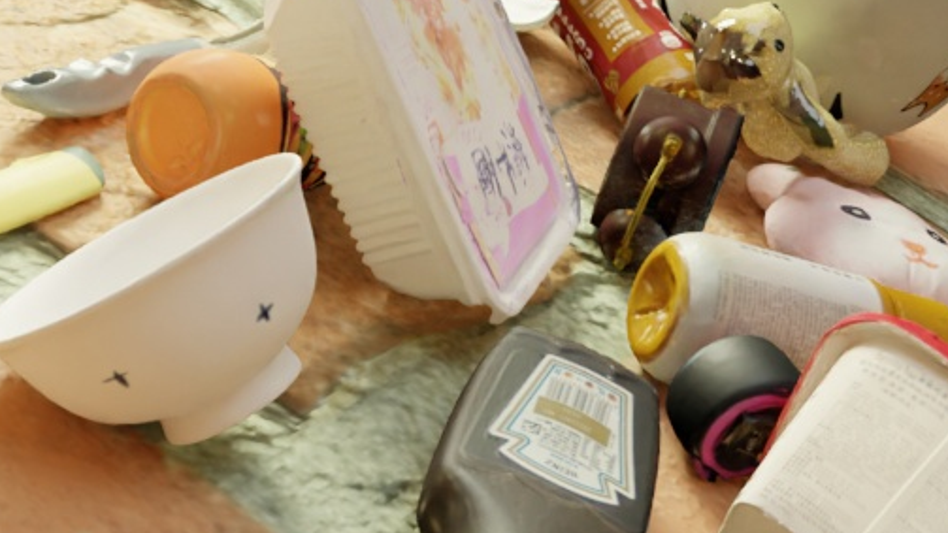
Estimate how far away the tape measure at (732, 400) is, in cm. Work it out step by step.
Opposite edges: (763, 337), (696, 474)
True span ≈ 6.2 cm
Apparent span = sqrt((763 - 696)^2 + (474 - 337)^2) = 153 px
Focal length ≈ 1730 px
Depth = focal length * true span / apparent span = 1730 * 6.2 / 153 = 70.1 cm
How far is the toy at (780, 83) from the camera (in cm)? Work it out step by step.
Opposite edges: (722, 9), (864, 186)
True span ≈ 12.0 cm
Apparent span = sqrt((864 - 722)^2 + (186 - 9)^2) = 227 px
Depth = focal length * true span / apparent span = 1730 * 12.0 / 227 = 91.5 cm
